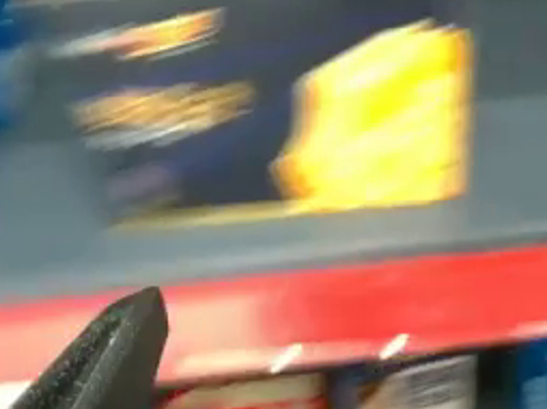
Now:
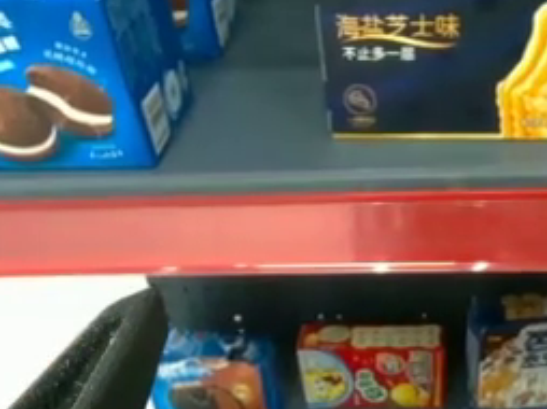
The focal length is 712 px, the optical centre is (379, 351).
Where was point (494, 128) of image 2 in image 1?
[296, 201]
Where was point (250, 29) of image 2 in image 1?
[44, 93]
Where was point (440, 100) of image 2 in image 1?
[233, 176]
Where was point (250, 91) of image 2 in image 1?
[36, 171]
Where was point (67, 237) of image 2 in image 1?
out of view
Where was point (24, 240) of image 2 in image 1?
out of view
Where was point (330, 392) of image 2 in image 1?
out of view
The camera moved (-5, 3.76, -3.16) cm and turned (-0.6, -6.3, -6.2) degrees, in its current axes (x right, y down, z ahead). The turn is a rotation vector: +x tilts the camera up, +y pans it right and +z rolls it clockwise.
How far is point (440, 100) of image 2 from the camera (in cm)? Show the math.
Match in image 1: (233, 176)
Lens distortion: small
Corrected for the turn = (233, 176) rotated by (0.6, 6.3, 6.2) degrees = (332, 160)
Disparity in x = 332 - 440 = -108 px
Pixels from centre = 332 - 379 = -47 px
Depth = (focal length × move right - pixels from centre × move ahead) / disparity = (712 × (-5) - (-47) × (-3.16)) / (-108) = (-3560 - 148.52) / (-108) = -3708.52 / (-108) = 34.3 cm
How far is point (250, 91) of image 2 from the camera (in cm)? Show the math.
Match in image 1: (36, 171)
Lens distortion: small
Corrected for the turn = (36, 171) rotated by (0.6, 6.3, 6.2) degrees = (148, 141)
Disparity in x = 148 - 250 = -102 px
Pixels from centre = 148 - 379 = -231 px
Depth = (focal length × move right - pixels from centre × move ahead) / disparity = (712 × (-5) - (-231) × (-3.16)) / (-102) = (-3560 - 729.96) / (-102) = -4289.96 / (-102) = 42.1 cm
